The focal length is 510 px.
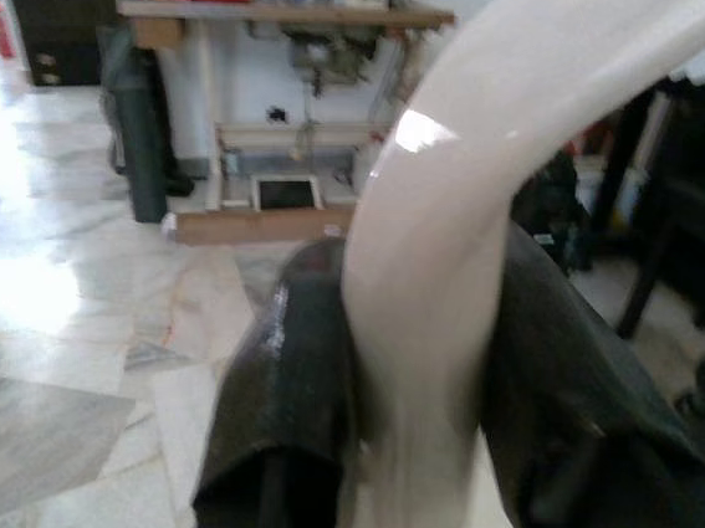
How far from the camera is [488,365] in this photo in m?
0.067

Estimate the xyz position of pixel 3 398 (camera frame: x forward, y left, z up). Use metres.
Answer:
(1.089, 0.762, -0.293)

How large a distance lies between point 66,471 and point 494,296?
112.4 centimetres

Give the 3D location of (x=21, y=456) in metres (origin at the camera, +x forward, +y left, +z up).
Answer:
(0.973, 0.642, -0.374)

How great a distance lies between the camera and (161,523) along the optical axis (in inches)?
34.84

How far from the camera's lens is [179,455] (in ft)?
3.277

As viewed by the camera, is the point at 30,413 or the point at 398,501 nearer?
the point at 398,501

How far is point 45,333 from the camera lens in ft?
4.180

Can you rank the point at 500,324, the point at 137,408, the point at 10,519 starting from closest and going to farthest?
the point at 500,324, the point at 10,519, the point at 137,408

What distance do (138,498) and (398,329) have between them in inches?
40.61

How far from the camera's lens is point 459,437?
0.074 m

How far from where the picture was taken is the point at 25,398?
109.3cm

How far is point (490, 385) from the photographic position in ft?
0.219

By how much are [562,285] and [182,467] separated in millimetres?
1049

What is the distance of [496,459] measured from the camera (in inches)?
2.61

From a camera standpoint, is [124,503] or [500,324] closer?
[500,324]

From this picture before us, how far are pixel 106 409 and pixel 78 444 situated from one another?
91mm
